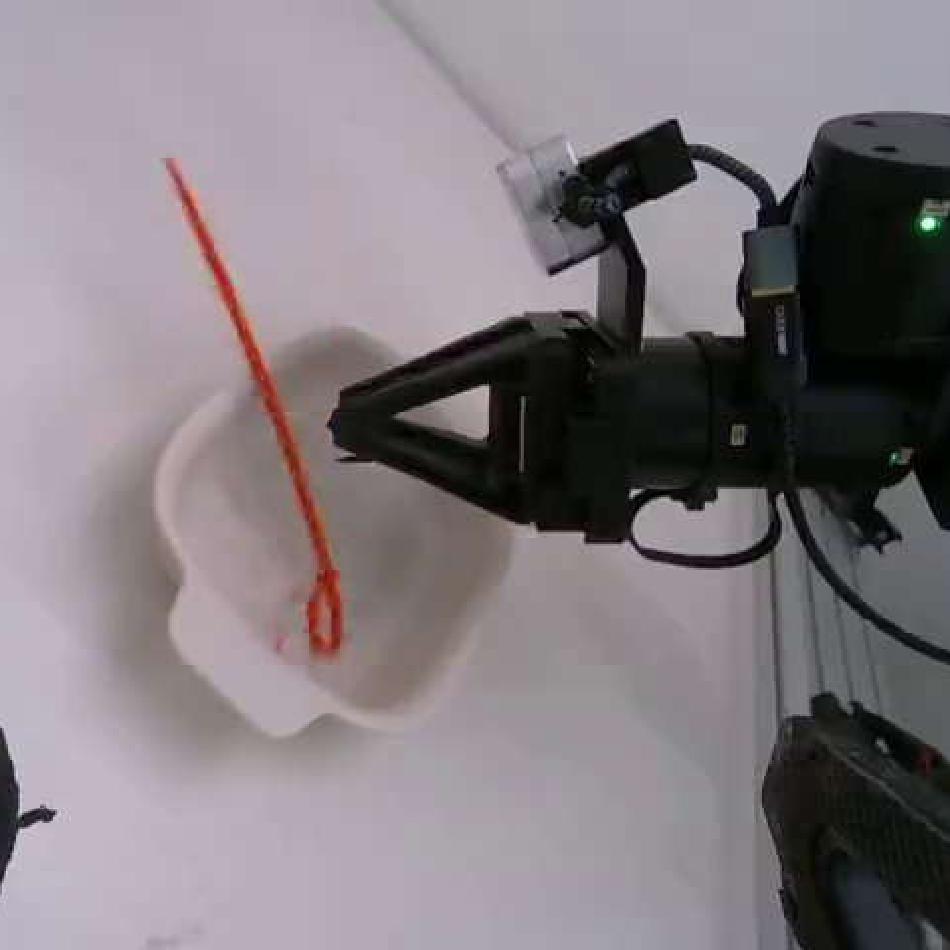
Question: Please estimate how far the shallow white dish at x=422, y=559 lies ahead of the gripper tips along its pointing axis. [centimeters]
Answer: 25.9 cm

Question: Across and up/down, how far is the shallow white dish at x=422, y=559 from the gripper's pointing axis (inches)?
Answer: right: 0.6 in and down: 5.2 in

